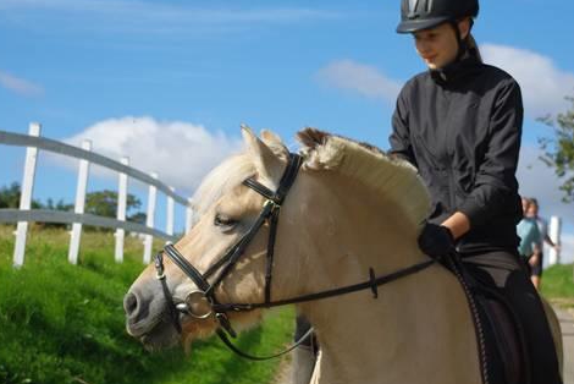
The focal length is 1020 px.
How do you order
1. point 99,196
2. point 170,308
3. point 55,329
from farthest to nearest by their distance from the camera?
point 99,196, point 55,329, point 170,308

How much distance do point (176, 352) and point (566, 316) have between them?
41.1 feet

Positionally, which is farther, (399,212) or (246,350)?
(246,350)

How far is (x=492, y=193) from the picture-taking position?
4.21 m

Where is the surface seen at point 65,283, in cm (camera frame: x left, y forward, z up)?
(215, 1004, -88)

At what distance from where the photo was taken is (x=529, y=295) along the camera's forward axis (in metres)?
4.38

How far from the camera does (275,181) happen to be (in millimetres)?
3770

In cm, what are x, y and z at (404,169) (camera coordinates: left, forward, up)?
(-46, 397, 9)

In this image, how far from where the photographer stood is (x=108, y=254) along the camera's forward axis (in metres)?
13.7

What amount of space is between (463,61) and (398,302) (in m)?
1.22

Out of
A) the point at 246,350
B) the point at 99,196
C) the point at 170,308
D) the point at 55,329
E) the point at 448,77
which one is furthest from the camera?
the point at 99,196

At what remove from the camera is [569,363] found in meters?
14.2

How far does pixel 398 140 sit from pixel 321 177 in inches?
38.0

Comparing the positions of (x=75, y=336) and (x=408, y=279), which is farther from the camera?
(x=75, y=336)

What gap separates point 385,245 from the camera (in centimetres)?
400

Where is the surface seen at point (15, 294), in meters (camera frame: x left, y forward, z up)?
(2.27, 8.66, -0.85)

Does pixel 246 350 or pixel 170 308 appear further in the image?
pixel 246 350

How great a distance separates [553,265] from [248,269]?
31593 mm

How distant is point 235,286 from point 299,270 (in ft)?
0.82

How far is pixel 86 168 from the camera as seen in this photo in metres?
12.3

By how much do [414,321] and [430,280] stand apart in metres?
0.18

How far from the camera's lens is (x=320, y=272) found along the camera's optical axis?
3841mm

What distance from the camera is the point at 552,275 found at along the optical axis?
101ft
